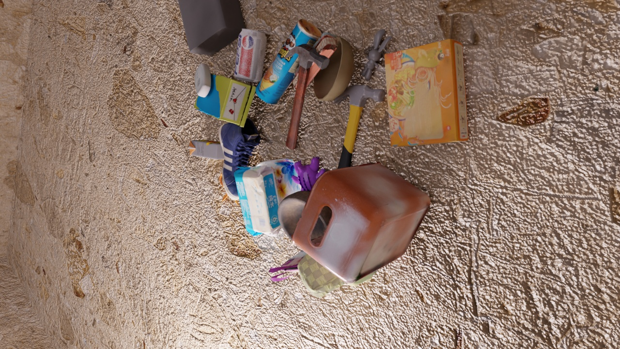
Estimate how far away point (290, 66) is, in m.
1.108
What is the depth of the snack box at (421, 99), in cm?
90.7
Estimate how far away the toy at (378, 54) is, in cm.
100.7
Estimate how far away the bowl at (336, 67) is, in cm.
104.6
